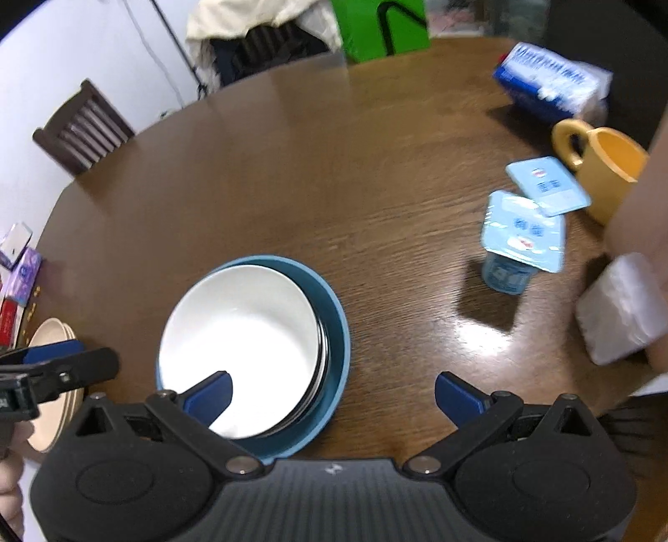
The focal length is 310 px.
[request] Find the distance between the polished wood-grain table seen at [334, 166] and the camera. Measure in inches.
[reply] 13.8 in
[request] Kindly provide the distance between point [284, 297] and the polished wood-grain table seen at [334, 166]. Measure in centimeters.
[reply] 24.0 cm
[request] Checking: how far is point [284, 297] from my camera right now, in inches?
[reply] 6.9 in
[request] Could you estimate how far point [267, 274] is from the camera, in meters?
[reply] 0.181 m
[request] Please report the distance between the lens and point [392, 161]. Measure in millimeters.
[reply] 335 mm
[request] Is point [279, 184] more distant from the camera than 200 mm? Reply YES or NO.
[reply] YES
